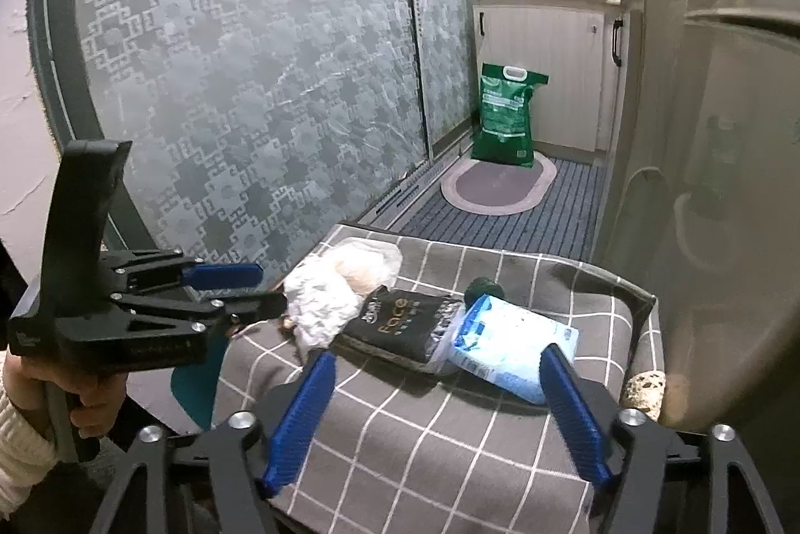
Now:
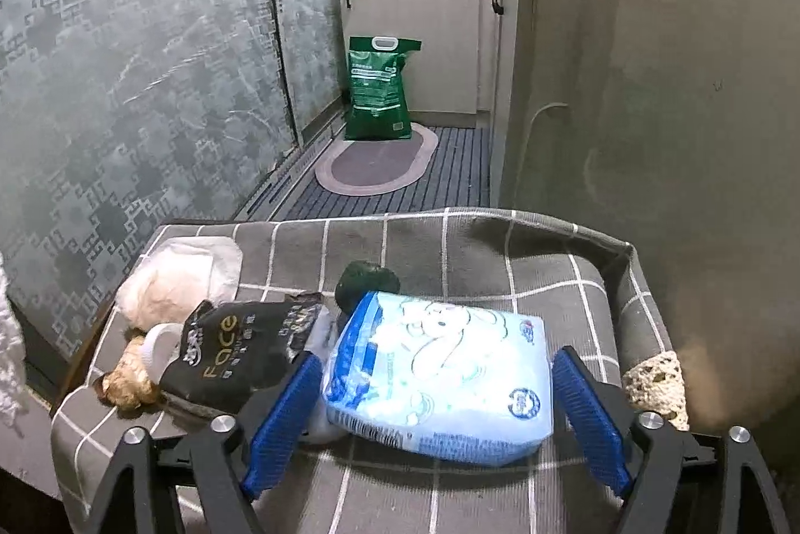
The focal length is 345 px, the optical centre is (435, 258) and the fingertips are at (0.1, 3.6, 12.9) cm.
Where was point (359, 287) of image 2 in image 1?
[480, 292]
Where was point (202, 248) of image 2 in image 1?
[375, 248]
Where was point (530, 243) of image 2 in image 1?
[590, 285]
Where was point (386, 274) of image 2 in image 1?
[497, 287]
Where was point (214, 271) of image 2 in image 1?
[383, 265]
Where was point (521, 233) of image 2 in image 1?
[584, 277]
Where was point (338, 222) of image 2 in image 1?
[471, 250]
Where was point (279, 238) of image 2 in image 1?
[431, 252]
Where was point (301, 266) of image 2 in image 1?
[442, 273]
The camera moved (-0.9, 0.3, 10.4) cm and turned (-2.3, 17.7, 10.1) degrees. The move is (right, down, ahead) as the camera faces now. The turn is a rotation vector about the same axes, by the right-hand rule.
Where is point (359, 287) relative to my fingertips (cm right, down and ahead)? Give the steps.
In image 1: (480, 292)
Lens distortion: too large to triangulate
Depth by eye: about 14.4 cm
Right of the camera: about -3.3 cm
Down from the camera: about 1.3 cm
Offset = (right, down, depth) - fingertips = (-3.3, 1.3, 14.4) - (0.1, 3.6, 12.9) = (-3.4, -2.3, 1.5) cm
Between the fingers? no
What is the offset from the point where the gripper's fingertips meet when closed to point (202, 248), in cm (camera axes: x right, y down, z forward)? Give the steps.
In image 1: (375, 248)
Lens distortion: too large to triangulate
Depth by eye: about 16.8 cm
Right of the camera: about -13.6 cm
Down from the camera: about -0.6 cm
Offset = (right, down, depth) - fingertips = (-13.6, -0.6, 16.8) - (0.1, 3.6, 12.9) = (-13.7, -4.2, 3.9) cm
Between the fingers? no
